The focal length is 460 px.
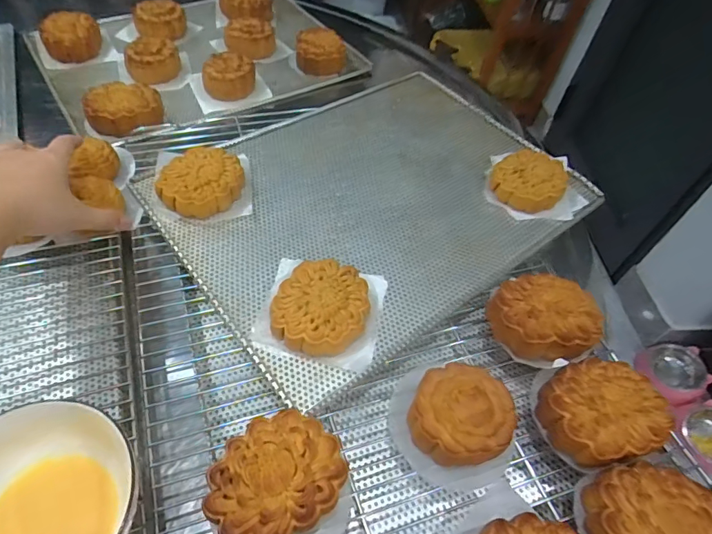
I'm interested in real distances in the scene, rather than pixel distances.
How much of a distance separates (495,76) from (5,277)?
1984mm

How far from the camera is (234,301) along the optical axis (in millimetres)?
409

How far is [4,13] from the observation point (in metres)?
1.40

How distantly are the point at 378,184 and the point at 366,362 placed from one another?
233 mm

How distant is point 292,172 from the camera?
20.80 inches

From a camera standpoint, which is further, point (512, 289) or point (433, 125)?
point (433, 125)

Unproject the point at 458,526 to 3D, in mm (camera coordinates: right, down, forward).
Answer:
(69, 176, 321)

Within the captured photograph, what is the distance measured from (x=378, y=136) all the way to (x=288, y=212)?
0.570 ft

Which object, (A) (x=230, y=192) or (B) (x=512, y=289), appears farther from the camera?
(A) (x=230, y=192)

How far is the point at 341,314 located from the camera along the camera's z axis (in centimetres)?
38.1

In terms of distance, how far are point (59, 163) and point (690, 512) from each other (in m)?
0.52

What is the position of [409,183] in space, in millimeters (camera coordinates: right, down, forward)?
(62, -97, 541)

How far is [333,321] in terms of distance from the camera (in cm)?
37.6

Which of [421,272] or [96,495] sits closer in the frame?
[96,495]

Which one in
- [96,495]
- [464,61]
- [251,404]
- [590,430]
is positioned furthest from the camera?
[464,61]

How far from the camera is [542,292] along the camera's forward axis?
1.333 feet

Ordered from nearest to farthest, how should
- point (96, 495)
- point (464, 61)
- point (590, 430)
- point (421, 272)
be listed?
1. point (96, 495)
2. point (590, 430)
3. point (421, 272)
4. point (464, 61)

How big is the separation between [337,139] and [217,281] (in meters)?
0.25

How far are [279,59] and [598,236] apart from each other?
212.1cm

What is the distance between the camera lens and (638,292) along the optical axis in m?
1.36

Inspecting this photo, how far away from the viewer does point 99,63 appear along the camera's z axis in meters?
0.67

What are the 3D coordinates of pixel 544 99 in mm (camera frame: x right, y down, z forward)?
(833, -745, 2083)

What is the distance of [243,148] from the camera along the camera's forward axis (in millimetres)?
529
